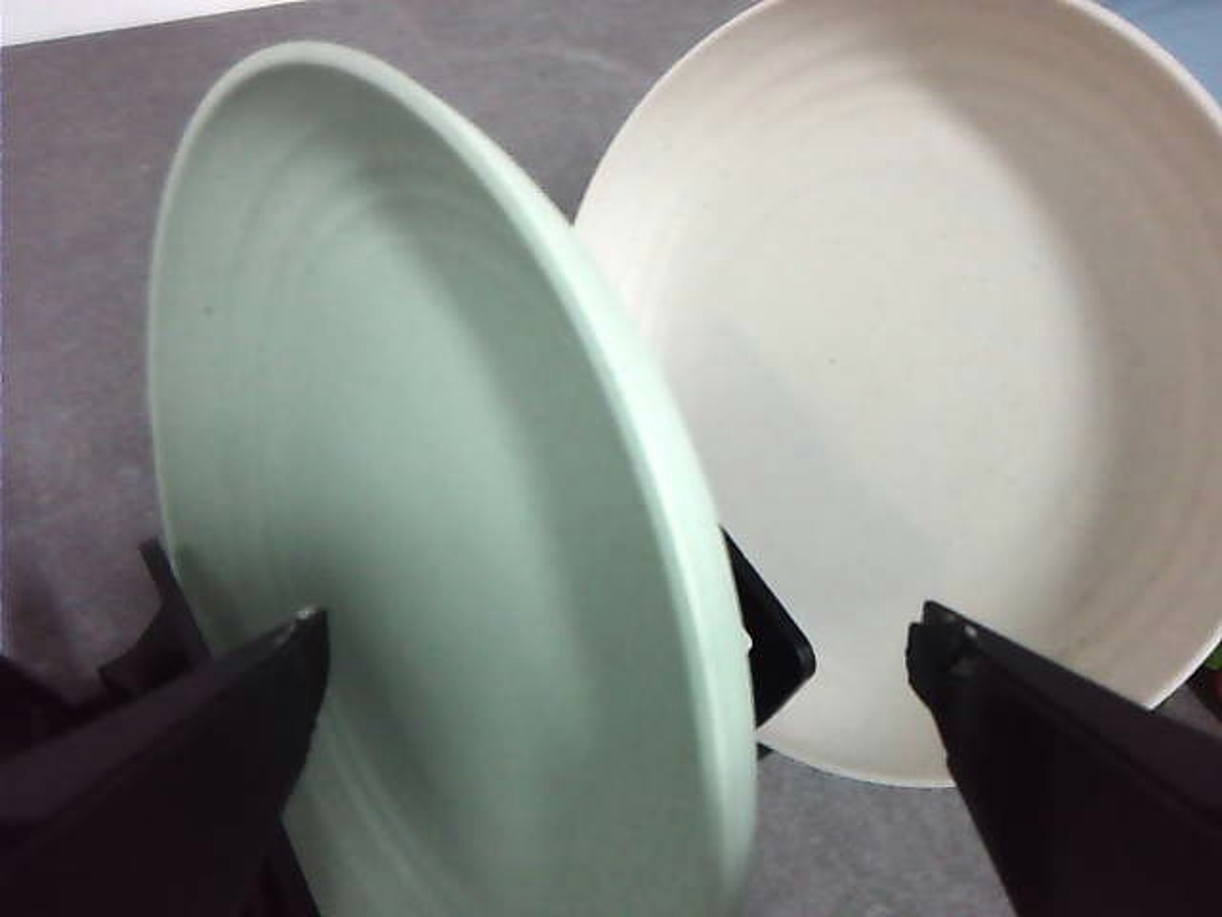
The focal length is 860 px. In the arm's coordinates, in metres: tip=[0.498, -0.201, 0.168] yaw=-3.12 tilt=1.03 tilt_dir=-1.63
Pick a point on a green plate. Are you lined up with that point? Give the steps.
Green plate: pixel (442, 554)
Where the gripper would land if it went straight down: (624, 635)
Error right in the image ≈ -0.033 m
Error up in the image ≈ 0.033 m
Image right, in the arm's axes = (cos(yaw), sin(yaw)) = (cos(-3.12), sin(-3.12)) = (-1.000, -0.022)
Image up, in the arm's axes = (-sin(yaw), cos(yaw)) = (0.022, -1.000)
Move = error right · image right + error up · image up = -0.033 · (-1.000, -0.022) + 0.033 · (0.022, -1.000) = (0.034, -0.032) m
Target = tip + move = (0.498, -0.201) + (0.034, -0.032) = (0.532, -0.233) m
Length of the move = √(0.034² + (-0.032)²) = 0.047 m
Lined up (within 0.02 m)? 0.047 ≥ 0.02, so no
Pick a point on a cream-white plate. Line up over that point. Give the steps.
Cream-white plate: pixel (936, 365)
Where the gripper would land if it went straight down: (624, 635)
Error right in the image ≈ 0.087 m
Error up in the image ≈ 0.100 m
Image right, in the arm's axes = (cos(yaw), sin(yaw)) = (cos(-3.12), sin(-3.12)) = (-1.000, -0.022)
Image up, in the arm's axes = (-sin(yaw), cos(yaw)) = (0.022, -1.000)
Move = error right · image right + error up · image up = 0.087 · (-1.000, -0.022) + 0.100 · (0.022, -1.000) = (-0.085, -0.102) m
Target = tip + move = (0.498, -0.201) + (-0.085, -0.102) = (0.413, -0.303) m
Length of the move = √((-0.085)² + (-0.102)²) = 0.133 m
Lined up before the move (within 0.02 m)? 0.133 ≥ 0.02, so no
